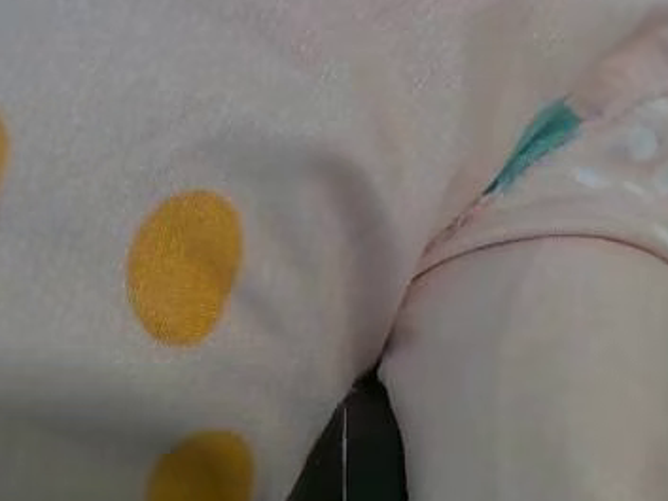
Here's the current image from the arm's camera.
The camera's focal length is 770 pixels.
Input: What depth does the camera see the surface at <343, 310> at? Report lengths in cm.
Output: The depth is 8.7 centimetres.
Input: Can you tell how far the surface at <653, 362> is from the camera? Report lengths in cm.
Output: Close to 9.4 centimetres.
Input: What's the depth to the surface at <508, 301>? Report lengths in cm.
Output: 9.1 centimetres or so.
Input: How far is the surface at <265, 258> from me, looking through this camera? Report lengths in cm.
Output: Its depth is about 7.5 centimetres.
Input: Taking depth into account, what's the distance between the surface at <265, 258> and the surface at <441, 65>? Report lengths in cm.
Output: ~3.4 centimetres
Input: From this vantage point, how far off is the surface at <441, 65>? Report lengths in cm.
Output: Its depth is about 9.2 centimetres.
